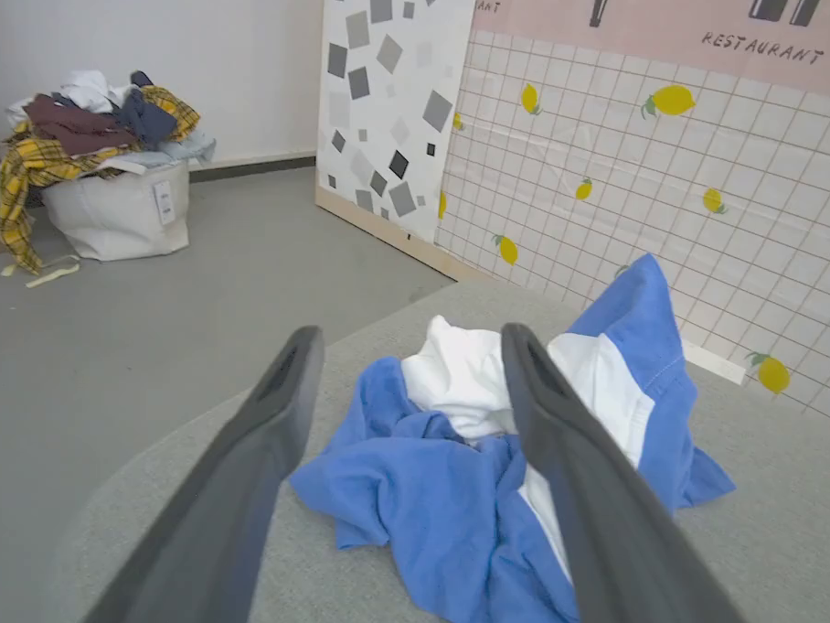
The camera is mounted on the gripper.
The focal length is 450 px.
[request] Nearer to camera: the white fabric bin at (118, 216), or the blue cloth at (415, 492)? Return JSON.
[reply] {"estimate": "blue cloth"}
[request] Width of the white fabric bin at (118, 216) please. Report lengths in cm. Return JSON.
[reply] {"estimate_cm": 21.8}
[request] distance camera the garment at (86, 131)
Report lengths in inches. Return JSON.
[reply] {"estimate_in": 38.4}
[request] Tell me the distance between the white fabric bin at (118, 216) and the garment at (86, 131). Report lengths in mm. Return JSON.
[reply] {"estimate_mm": 213}
